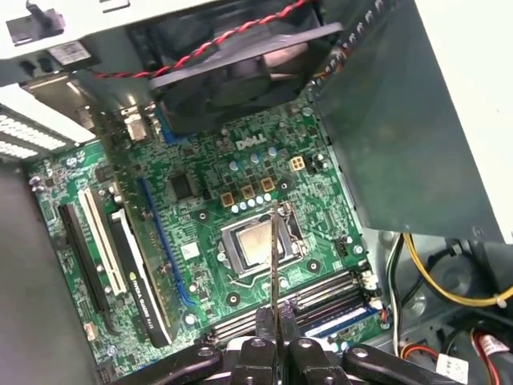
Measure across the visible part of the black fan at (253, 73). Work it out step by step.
Actual size ≈ 9.4 cm
Opposite edges: (160, 108), (332, 45)
Apparent size = √((332 - 160)² + (108 - 45)²) = 183 px
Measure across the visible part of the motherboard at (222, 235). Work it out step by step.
Actual size ≈ 24.3 cm
Opposite edges: (70, 287), (344, 194)
Apparent size = √((344 - 70)² + (287 - 194)²) = 289 px
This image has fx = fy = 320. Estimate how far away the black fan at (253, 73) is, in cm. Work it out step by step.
Distance from the camera = focal length · actual size / apparent size = 320 · 9.4 / 183 = 16.4 cm
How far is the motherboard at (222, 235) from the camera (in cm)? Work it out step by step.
Distance from the camera = focal length · actual size / apparent size = 320 · 24.3 / 289 = 26.9 cm
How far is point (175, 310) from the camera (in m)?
0.22
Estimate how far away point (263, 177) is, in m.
0.28
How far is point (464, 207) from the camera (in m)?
0.16
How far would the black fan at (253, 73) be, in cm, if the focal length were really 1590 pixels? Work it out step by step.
Distance from the camera = focal length · actual size / apparent size = 1590 · 9.4 / 183 = 81.7 cm
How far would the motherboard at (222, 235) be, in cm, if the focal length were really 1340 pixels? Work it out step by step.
Distance from the camera = focal length · actual size / apparent size = 1340 · 24.3 / 289 = 112.7 cm
